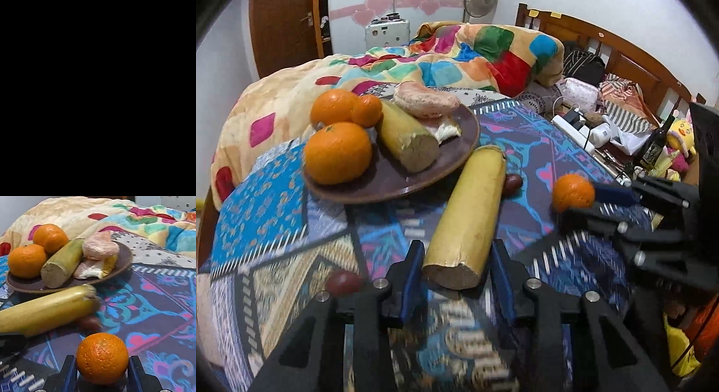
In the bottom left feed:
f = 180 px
Q: Please tell me the depth of the orange located at (102, 357) as seen from the camera.
A: 10.6 centimeters
Q: What's the grasp width for the orange located at (102, 357)?
A: 3.5 centimeters
